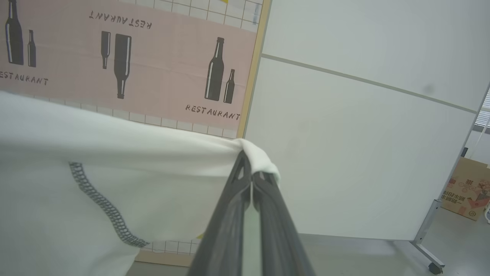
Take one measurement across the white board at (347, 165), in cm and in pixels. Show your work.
True span ≈ 76.2 cm
Endpoints: (331, 234), (368, 84)
Apparent span = √((368 - 331)² + (234 - 84)²) = 154 px
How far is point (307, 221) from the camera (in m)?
0.944
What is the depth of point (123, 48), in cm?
53.5
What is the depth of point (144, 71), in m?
0.558
